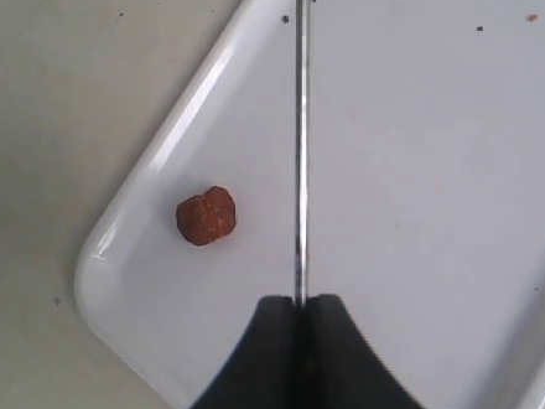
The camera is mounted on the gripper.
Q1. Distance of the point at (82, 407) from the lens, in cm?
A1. Roughly 26.8 cm.

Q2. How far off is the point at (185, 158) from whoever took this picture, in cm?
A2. About 28.4 cm from the camera.

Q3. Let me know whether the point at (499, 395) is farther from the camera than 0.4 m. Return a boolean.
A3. false

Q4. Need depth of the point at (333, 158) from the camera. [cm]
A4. Somewhere near 25.3 cm.

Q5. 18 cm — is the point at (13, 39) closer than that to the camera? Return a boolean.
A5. false

